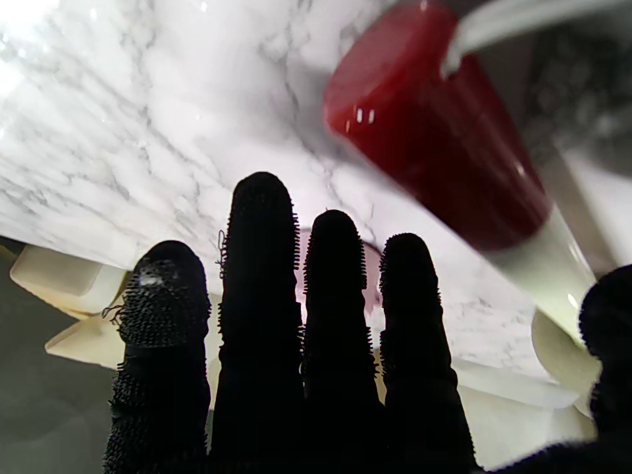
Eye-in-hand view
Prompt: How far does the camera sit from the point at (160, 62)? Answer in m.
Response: 0.118 meters.

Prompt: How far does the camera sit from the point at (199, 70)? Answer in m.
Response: 0.116 meters.

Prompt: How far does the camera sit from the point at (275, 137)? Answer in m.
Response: 0.138 meters.

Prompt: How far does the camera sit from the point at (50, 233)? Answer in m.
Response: 0.413 meters.

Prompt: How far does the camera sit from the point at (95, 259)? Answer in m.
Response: 0.496 meters.

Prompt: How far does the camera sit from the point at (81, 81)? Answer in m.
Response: 0.138 meters.

